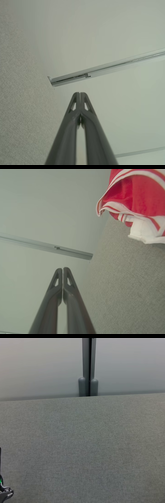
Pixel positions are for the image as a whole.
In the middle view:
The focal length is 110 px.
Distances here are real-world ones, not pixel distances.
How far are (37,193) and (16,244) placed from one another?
33.6cm

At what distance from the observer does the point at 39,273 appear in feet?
2.60

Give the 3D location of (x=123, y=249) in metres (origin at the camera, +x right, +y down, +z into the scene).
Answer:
(0.086, -0.004, 0.267)

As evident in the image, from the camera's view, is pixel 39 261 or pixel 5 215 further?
pixel 39 261

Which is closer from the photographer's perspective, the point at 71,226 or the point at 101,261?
the point at 101,261

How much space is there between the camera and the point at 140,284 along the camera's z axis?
198 millimetres

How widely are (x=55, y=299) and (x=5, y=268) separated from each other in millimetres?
862

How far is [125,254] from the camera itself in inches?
10.07

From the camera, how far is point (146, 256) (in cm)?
20.4

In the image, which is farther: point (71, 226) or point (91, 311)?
point (71, 226)

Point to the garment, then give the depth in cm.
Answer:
[152,203], 15.9 cm

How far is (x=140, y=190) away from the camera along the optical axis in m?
0.17

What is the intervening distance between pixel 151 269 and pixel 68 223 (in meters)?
0.56

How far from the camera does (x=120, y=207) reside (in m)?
0.20

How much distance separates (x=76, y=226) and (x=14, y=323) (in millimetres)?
1092

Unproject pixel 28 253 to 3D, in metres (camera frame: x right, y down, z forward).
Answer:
(-0.367, 0.007, 0.723)

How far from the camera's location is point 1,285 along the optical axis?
2.565 ft

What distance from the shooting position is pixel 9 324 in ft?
3.14
